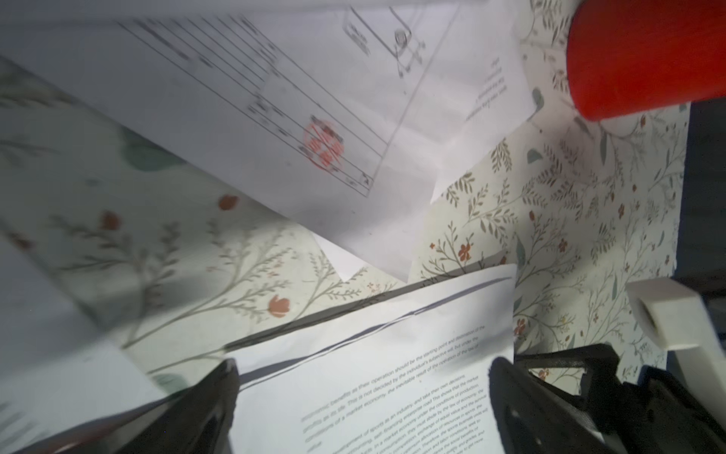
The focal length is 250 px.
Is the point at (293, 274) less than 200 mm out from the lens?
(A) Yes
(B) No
A
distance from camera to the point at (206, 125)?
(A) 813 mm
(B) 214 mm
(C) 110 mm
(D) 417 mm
C
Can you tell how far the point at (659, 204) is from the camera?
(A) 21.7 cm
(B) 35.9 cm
B
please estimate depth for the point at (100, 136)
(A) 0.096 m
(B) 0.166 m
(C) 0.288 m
A
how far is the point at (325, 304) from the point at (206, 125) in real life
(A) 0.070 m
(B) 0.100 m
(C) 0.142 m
B
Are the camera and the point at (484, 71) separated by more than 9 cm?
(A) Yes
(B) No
A
